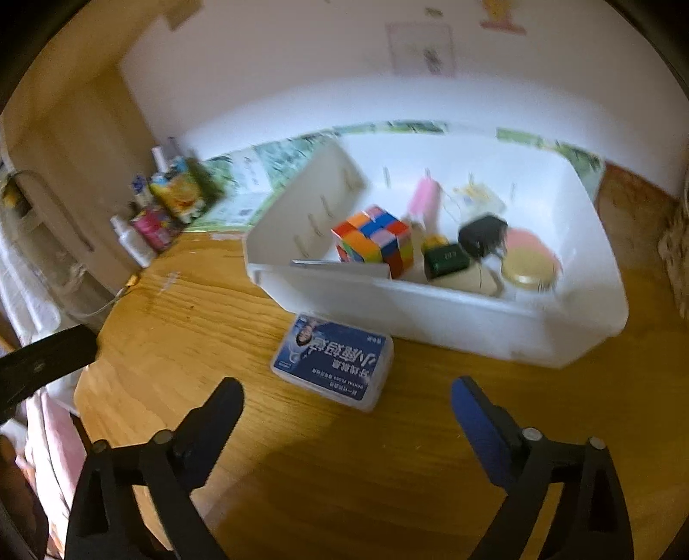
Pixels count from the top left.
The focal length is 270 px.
Please work out how wide the blue label at (333, 356) is. Answer in meters.
Answer: 0.051 m
Camera distance of the blue label at (333, 356) (meters)?
Answer: 0.197 m
Work out how far the coloured cube at (371, 236) is from the blue label at (333, 356). Answer in meters.
Answer: 0.109 m
